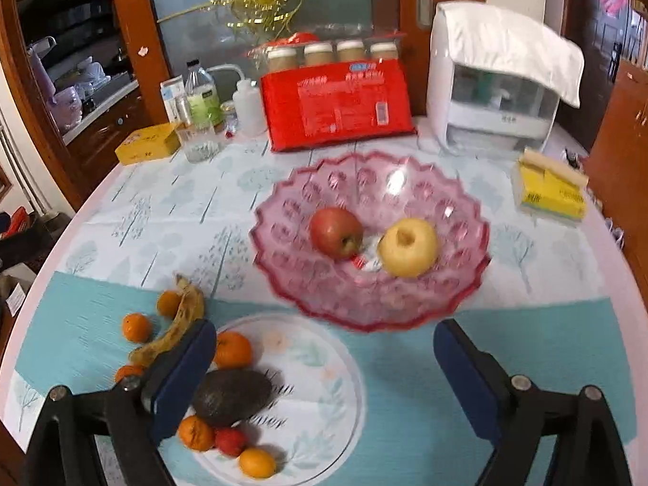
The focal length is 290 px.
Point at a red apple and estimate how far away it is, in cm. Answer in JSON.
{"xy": [336, 232], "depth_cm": 33.2}
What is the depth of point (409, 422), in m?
0.237
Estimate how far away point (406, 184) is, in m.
0.403
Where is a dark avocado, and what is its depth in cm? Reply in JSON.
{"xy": [232, 395], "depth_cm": 22.5}
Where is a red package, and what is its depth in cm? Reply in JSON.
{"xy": [336, 105], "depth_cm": 49.8}
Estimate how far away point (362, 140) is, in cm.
56.5
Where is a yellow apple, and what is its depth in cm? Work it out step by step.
Location: (408, 247)
Opposite edges: (376, 248), (439, 248)
Apparent size = 439 - 376 = 63 px
True size ≈ 7.1 cm
Distance from the camera = focal length × true size / apparent size = 290 × 7.1 / 63 = 32.7 cm
